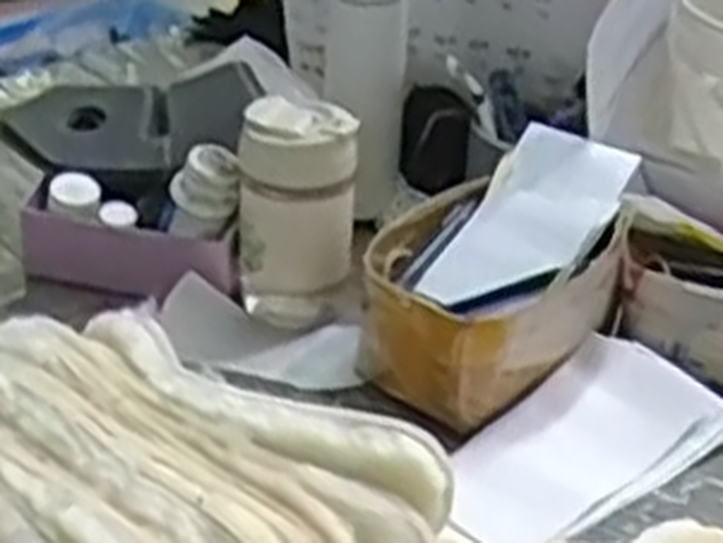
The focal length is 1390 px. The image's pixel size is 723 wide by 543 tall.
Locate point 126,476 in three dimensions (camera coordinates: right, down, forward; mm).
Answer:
(-99, 86, 585)

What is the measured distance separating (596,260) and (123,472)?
17.83 inches

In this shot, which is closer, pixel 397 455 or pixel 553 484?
pixel 397 455

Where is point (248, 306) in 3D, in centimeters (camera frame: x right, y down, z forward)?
(-8.2, 2.5, 101.3)

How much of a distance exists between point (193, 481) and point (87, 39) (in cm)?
139.9

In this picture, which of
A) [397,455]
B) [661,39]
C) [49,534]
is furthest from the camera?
[661,39]

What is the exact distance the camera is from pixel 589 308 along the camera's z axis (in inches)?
37.37

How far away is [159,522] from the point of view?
55.8 cm

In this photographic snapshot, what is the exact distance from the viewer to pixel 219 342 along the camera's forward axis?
39.36 inches

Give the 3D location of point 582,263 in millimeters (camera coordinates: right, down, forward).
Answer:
(149, -6, 939)

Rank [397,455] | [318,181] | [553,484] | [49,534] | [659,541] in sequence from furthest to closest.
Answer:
[318,181] → [553,484] → [659,541] → [397,455] → [49,534]

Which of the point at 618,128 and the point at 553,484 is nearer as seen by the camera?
the point at 553,484

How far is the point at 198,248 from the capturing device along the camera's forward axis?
986mm

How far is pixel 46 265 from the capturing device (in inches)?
40.45

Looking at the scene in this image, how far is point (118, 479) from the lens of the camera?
58.3 cm

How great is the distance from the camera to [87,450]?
598 millimetres

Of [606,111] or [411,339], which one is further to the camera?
[606,111]

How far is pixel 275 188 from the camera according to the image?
3.140 ft

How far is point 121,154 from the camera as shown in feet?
3.506

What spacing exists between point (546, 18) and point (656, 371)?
0.984 ft

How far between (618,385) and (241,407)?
0.376 metres

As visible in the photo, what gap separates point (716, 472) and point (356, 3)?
42.7 centimetres

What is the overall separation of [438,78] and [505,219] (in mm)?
216
